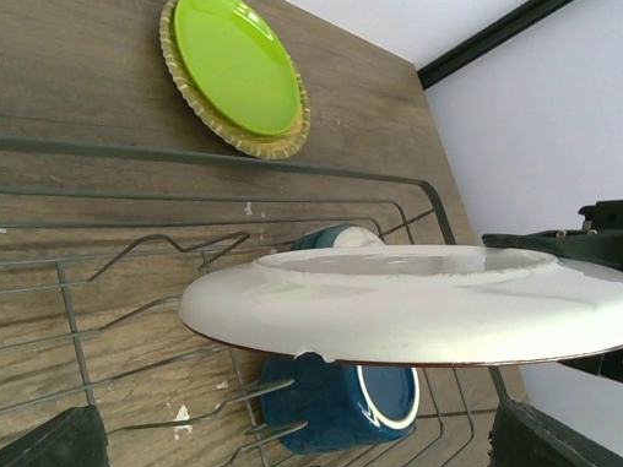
please estimate depth for the surface at x=114, y=439
Reply in plain English. -> The image puts the surface at x=114, y=439 at a depth of 28.0cm.
How far from the camera would you say the surface at x=586, y=275 is? Reply in plain English. -> The distance from the camera to the surface at x=586, y=275 is 16.7cm.
For my depth test, please say which of the surface at x=621, y=240 and the surface at x=220, y=304 is the farther object. Reply in plain English. -> Depth comparison of the surface at x=621, y=240 and the surface at x=220, y=304: the farther is the surface at x=621, y=240.
How far back from the lens is the surface at x=401, y=47? Reply in plain English. -> The distance from the camera to the surface at x=401, y=47 is 81.8cm.
